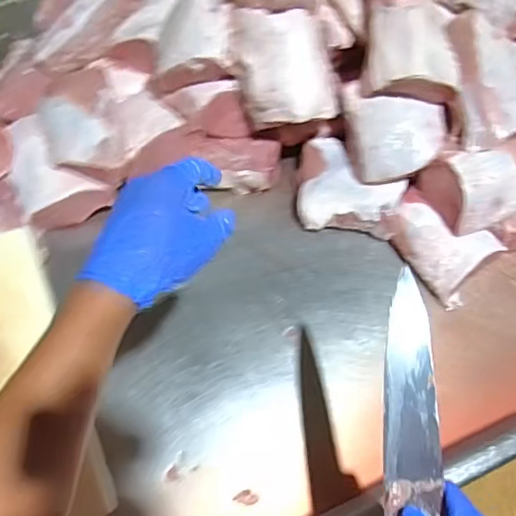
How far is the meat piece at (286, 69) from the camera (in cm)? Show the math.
Edge pixels: (287, 10), (287, 125)
Physical size ≈ 15.5 cm
Size in the image = 125 - 10 = 115 px
Focal length ≈ 540 px
Depth = focal length * physical size / size in the image = 540 * 15.5 / 115 = 72.8 cm
